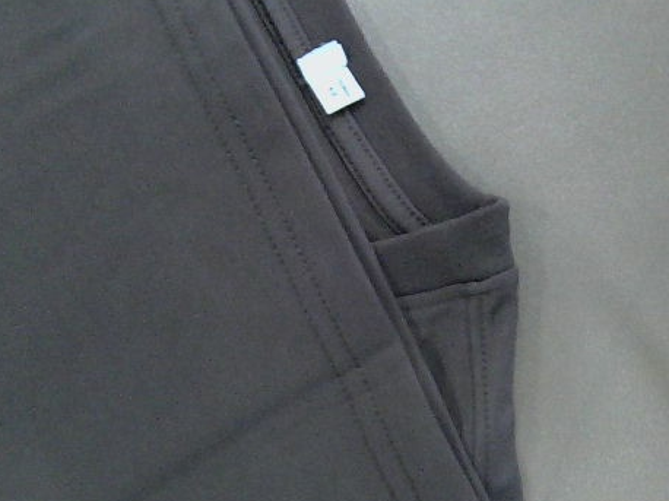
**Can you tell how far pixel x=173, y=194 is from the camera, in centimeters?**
19.7

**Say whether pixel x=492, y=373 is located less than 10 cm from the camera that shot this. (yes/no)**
No

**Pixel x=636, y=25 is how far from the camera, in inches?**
7.5

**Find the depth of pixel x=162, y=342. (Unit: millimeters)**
194

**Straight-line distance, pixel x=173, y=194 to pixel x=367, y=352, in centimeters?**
7.2

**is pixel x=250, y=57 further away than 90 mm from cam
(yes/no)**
Yes

